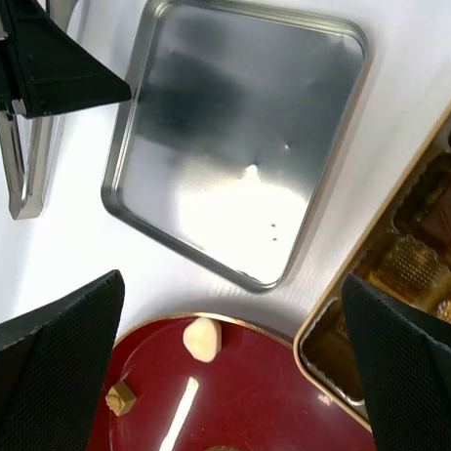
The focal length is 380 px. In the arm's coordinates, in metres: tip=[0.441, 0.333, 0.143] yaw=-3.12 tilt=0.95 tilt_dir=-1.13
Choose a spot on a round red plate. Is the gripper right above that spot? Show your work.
Round red plate: pixel (242, 410)
Going straight down, the gripper lands at: (323, 255)
Error right in the image ~ -0.063 m
Error up in the image ~ -0.124 m
Image right, in the arm's axes = (cos(yaw), sin(yaw)) = (cos(-3.12), sin(-3.12)) = (-1.000, -0.022)
Image up, in the arm's axes = (-sin(yaw), cos(yaw)) = (0.022, -1.000)
Move = error right * image right + error up * image up = -0.063 * (-1.000, -0.022) + (-0.124) * (0.022, -1.000) = (0.060, 0.125) m
Goal = tip + move = (0.441, 0.333) + (0.060, 0.125) = (0.501, 0.458) m
Length of the move = sqrt(0.060**2 + 0.125**2) = 0.139 m
Lined up (within 0.02 m)? 0.139 >= 0.02, so no
